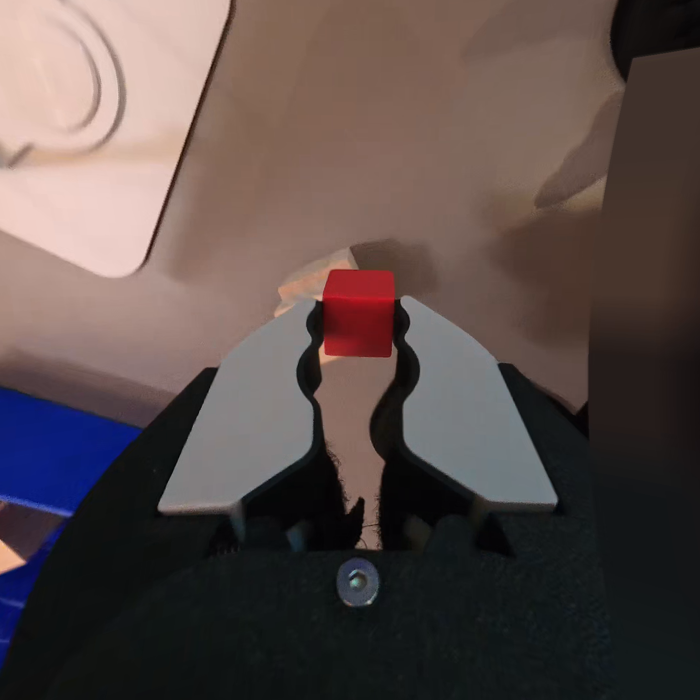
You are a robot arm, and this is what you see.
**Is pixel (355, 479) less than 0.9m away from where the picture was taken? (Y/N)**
Y

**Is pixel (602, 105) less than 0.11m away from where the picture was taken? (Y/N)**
N

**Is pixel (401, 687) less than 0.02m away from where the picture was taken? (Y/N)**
N

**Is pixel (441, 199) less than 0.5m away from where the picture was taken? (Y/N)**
Y

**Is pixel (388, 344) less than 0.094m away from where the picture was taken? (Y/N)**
N

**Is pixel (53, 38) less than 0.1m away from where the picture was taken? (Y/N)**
N

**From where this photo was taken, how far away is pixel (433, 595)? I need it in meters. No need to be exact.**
0.05m

